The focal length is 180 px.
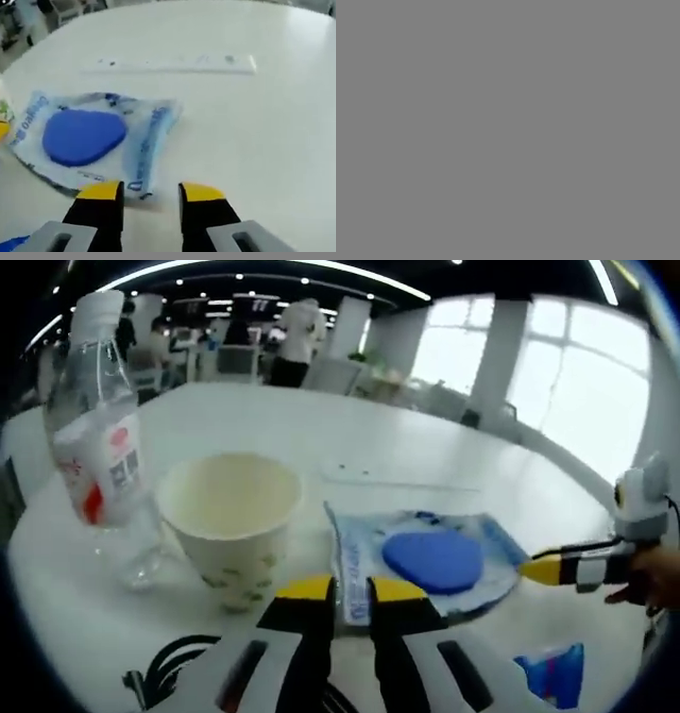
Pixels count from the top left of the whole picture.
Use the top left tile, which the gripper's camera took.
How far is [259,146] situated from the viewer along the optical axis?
0.499ft

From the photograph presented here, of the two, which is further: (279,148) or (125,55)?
(125,55)

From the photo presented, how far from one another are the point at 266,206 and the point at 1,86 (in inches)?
13.33

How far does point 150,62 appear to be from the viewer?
27.4 cm

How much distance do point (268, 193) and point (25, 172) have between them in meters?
0.245

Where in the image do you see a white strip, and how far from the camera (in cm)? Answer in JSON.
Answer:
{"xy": [172, 63], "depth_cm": 26.2}

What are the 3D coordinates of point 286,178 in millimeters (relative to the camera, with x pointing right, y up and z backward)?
(103, -48, -126)

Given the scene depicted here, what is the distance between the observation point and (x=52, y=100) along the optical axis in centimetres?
21.9

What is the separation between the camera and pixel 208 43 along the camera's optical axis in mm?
300

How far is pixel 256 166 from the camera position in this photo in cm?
14.0

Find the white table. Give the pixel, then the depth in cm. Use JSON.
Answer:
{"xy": [299, 117], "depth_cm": 16.5}

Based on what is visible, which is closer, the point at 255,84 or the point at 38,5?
the point at 255,84

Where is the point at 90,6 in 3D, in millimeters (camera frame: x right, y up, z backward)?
(-1224, 1906, -2207)

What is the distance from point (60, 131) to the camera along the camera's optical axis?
0.177m

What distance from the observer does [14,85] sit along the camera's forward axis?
311 mm

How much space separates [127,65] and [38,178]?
8.53 inches

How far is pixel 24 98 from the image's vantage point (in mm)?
262

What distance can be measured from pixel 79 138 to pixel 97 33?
0.411 m

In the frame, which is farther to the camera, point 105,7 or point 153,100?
point 105,7
